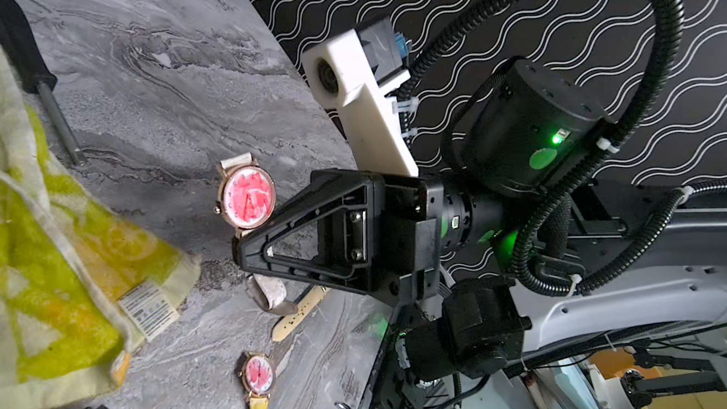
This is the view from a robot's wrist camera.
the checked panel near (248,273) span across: Not in the image
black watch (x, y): No black watch in view
